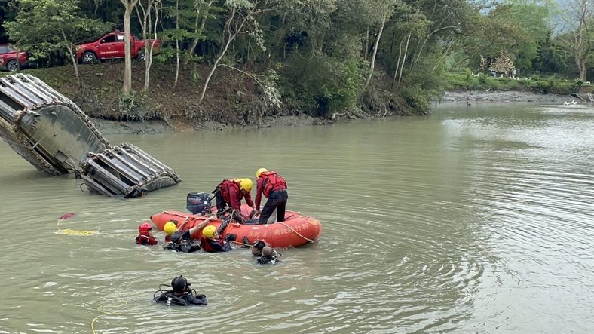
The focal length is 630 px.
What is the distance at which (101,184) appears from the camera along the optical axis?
14.9m

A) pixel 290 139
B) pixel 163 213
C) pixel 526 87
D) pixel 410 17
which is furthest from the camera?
pixel 526 87

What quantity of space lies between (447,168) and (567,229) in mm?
7744

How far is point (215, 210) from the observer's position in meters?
11.7

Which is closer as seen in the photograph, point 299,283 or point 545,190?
point 299,283

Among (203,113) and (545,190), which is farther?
(203,113)

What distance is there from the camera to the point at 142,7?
28.7 meters

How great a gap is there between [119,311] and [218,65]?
27.6 m

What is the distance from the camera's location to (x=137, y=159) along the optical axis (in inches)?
611

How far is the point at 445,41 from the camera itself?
49.8 m

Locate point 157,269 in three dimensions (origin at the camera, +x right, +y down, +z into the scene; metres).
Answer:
(-2.06, 1.52, 9.27)

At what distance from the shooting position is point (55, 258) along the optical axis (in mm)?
9790

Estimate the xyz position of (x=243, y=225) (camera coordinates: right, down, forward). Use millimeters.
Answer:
(-927, 1012, 10786)

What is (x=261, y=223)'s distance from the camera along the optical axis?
36.1 ft

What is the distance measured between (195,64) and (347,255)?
25.2m

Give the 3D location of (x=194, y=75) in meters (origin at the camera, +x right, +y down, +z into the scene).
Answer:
(-5.32, -4.75, 32.66)

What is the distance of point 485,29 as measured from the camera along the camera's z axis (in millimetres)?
46317

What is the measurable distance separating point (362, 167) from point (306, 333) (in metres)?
12.8

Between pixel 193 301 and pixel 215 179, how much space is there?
946 cm

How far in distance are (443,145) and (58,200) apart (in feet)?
53.8

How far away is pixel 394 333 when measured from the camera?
7217 mm

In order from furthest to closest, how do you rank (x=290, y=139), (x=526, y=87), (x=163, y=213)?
(x=526, y=87) > (x=290, y=139) > (x=163, y=213)
